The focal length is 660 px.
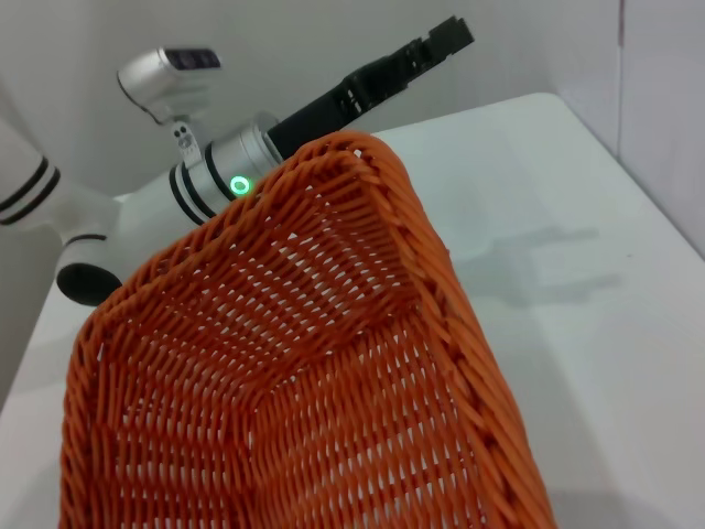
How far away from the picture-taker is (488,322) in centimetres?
54.5
